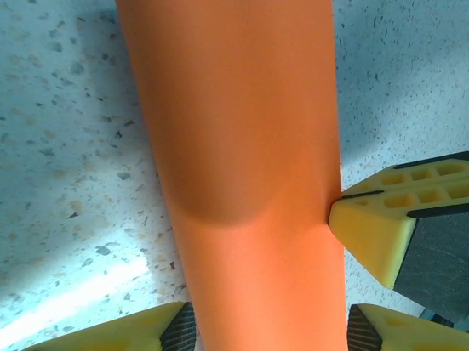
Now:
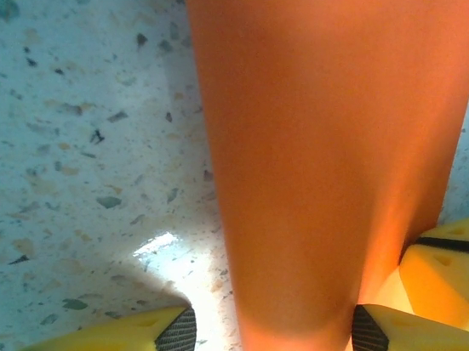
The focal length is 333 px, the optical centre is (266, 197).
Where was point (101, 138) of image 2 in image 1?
[120, 136]
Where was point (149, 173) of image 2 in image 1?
[145, 157]
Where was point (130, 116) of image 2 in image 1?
[135, 123]
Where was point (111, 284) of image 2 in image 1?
[124, 235]
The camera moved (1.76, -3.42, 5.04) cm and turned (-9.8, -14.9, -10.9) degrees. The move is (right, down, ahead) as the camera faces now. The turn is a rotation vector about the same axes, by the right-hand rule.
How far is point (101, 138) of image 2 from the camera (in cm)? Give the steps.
Match in image 1: (120, 136)
Lens distortion: small
With the camera's turn undone = (120, 136) rotated by (9.8, 14.9, 10.9) degrees = (228, 63)
Parallax in x = 228 − 101 = 127 px
Pixels from centre = 228 − 266 = -38 px
Depth = (focal length × move right − pixels from centre × move ahead) ÷ parallax = (333 × 1.76 − (-38) × 5.04) ÷ 127 = (586.08 − (-191.52)) ÷ 127 = 777.6 ÷ 127 = 6.1 cm
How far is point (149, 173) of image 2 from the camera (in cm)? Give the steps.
Match in image 1: (145, 157)
Lens distortion: small
With the camera's turn undone = (145, 157) rotated by (9.8, 14.9, 10.9) degrees = (248, 87)
Parallax in x = 248 − 149 = 99 px
Pixels from centre = 248 − 266 = -18 px
Depth = (focal length × move right − pixels from centre × move ahead) ÷ parallax = (333 × 1.76 − (-18) × 5.04) ÷ 99 = (586.08 − (-90.72)) ÷ 99 = 676.8 ÷ 99 = 6.8 cm
